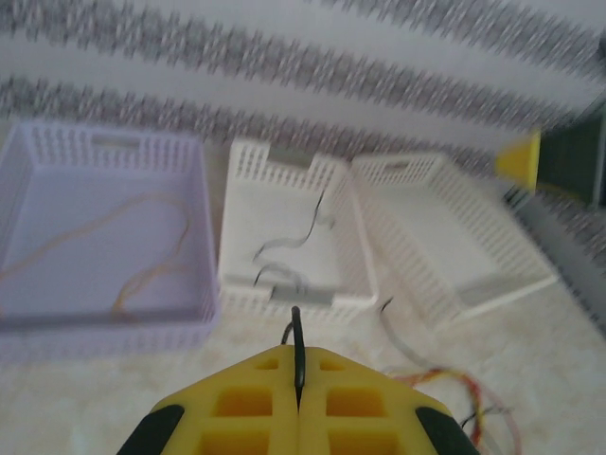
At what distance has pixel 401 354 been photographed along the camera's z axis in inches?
21.25

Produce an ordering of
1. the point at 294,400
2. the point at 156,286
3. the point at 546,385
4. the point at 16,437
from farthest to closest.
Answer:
1. the point at 546,385
2. the point at 156,286
3. the point at 16,437
4. the point at 294,400

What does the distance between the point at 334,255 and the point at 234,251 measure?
167 mm

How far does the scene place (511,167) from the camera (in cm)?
25.1

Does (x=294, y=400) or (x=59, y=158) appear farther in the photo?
(x=59, y=158)

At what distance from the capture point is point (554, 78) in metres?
0.71

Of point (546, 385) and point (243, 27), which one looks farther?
point (546, 385)

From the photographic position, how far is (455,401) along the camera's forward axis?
51.4 centimetres

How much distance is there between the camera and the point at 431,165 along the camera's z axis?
2.655 ft

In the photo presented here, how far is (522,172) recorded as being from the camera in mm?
242

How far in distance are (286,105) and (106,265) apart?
15.34 inches

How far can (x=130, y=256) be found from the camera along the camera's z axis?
0.51 meters

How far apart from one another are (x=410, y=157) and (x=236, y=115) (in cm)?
36.0

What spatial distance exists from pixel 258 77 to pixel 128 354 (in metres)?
0.45

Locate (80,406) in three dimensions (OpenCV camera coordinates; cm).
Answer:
(-22.6, 18.3, 38.4)

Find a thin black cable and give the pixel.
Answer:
[298,346]

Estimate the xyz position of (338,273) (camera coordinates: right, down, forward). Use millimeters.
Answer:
(67, 68, 598)

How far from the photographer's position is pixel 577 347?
65.5 cm
